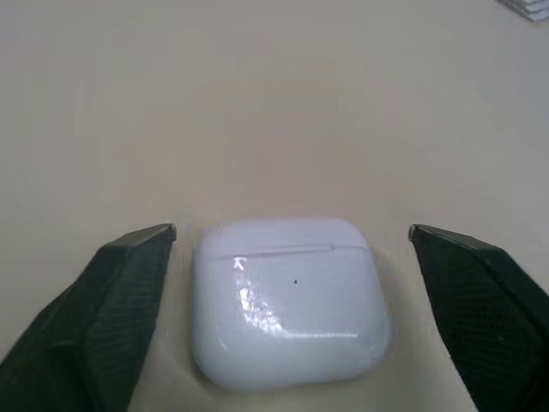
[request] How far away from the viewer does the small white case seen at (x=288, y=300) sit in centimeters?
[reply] Roughly 8.6 centimetres from the viewpoint.
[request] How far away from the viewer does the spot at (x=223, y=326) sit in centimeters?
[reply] Depth: 8.1 centimetres.
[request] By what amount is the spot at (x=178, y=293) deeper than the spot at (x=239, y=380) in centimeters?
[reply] By about 2.1 centimetres.
